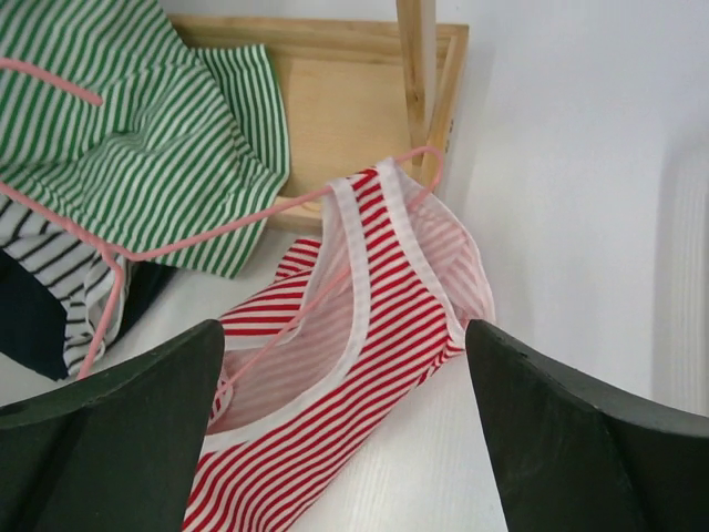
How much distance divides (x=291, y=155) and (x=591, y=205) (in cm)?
31.4

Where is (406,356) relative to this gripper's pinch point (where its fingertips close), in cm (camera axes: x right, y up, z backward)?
(4.4, -4.8, -19.1)

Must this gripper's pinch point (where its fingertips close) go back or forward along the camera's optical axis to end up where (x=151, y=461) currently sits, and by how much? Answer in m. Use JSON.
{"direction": "back", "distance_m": 0.054}

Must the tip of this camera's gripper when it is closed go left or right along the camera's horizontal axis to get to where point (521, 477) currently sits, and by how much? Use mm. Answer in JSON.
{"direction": "right", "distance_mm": 44}

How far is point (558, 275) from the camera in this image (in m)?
0.402

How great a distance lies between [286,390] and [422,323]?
0.118m

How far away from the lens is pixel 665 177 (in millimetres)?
411

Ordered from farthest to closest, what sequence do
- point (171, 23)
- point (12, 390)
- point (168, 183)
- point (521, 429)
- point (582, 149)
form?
point (171, 23) → point (12, 390) → point (582, 149) → point (168, 183) → point (521, 429)

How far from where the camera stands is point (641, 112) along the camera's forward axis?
1.426 feet

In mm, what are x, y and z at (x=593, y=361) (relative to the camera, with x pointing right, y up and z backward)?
(208, -80, -374)

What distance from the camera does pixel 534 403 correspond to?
9.6 centimetres

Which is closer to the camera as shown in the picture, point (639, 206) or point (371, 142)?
point (639, 206)

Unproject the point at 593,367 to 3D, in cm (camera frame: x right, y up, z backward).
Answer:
(20.7, -8.5, -37.3)

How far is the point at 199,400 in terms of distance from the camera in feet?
0.412

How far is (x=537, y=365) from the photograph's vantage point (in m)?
0.104

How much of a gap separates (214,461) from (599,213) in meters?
0.404

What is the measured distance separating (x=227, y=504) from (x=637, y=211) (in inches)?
17.41

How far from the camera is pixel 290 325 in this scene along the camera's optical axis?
33.5 centimetres

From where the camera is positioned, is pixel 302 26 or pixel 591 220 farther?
pixel 302 26

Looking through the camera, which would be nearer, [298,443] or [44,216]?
[298,443]

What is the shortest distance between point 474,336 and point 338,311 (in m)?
0.201

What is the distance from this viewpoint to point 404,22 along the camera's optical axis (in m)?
0.283

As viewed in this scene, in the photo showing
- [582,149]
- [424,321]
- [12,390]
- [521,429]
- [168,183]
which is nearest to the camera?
[521,429]

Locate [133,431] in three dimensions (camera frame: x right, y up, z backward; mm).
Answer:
(-45, -33, -87)

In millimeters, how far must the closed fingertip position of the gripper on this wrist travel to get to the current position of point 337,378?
194

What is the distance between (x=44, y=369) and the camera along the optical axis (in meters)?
0.456

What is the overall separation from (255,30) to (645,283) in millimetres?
491
